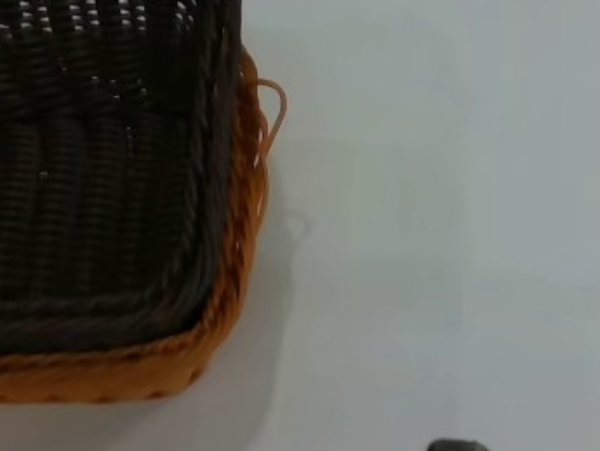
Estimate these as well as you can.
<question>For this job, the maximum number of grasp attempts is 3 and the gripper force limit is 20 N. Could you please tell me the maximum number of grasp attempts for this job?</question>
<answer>The maximum number of grasp attempts is 3.</answer>
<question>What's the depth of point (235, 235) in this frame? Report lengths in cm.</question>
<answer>43.7</answer>
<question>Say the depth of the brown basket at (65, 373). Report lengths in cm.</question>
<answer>41.8</answer>
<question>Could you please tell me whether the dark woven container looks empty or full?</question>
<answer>It looks empty.</answer>
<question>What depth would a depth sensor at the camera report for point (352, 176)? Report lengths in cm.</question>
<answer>55.8</answer>
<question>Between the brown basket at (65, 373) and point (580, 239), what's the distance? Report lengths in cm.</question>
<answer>26.3</answer>
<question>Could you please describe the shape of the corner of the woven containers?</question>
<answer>The corner is rounded.</answer>
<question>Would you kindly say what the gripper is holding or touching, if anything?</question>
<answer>The gripper does not appear to be holding or touching anything in view.</answer>
